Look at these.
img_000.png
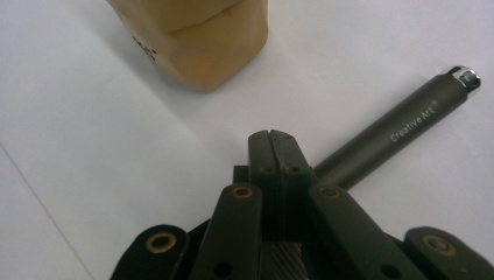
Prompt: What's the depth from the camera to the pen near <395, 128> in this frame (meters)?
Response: 0.120 m.

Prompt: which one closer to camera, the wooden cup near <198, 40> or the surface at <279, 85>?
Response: The wooden cup near <198, 40>.

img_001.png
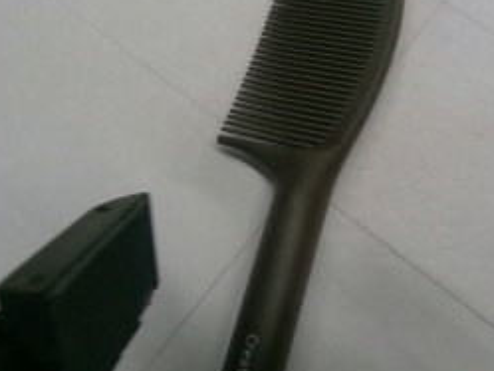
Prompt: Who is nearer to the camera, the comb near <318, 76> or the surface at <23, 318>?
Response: The surface at <23, 318>.

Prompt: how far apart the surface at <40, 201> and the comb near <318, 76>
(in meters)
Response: 0.116 m.

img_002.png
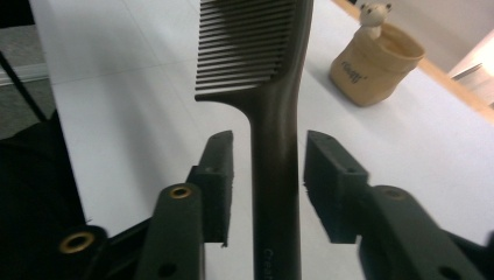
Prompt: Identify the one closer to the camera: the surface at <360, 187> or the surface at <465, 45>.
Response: The surface at <360, 187>.

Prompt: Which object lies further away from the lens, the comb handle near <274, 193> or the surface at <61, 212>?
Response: The surface at <61, 212>.

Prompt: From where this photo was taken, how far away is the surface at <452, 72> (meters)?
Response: 1.456 m.

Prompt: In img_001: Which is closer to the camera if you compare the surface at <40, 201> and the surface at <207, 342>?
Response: The surface at <207, 342>.

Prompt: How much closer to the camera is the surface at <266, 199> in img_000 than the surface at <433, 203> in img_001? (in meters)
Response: 0.071 m.

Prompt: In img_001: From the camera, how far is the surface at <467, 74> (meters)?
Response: 0.155 m.

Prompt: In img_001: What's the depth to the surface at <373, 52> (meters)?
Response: 0.157 m.

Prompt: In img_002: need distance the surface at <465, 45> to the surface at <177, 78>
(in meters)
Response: 1.629 m.

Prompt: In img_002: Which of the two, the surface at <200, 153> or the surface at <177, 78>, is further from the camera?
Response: The surface at <177, 78>.

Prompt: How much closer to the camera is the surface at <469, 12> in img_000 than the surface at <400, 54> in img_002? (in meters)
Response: 0.155 m.

